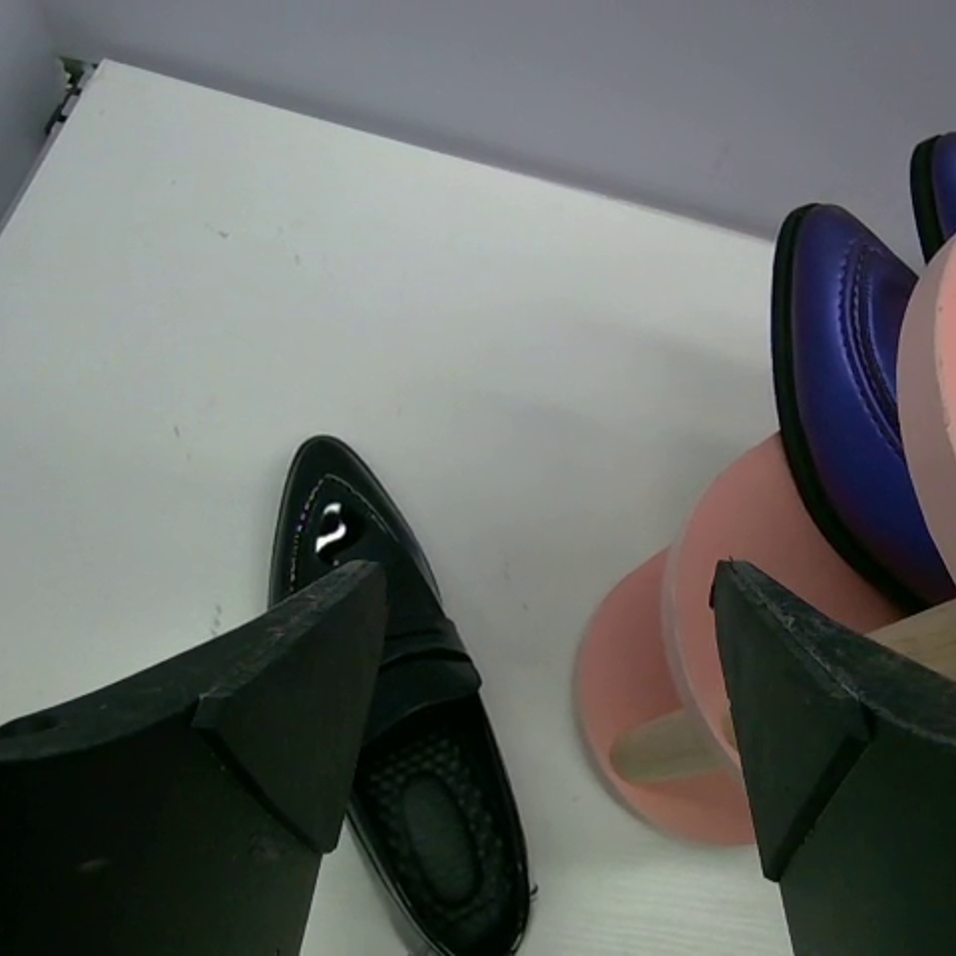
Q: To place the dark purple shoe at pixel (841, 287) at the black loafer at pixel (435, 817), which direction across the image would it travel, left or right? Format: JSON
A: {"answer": "left"}
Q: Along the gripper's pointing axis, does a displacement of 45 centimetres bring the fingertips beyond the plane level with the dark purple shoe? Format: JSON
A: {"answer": true}
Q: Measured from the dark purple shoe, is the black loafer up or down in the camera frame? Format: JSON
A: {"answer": "down"}
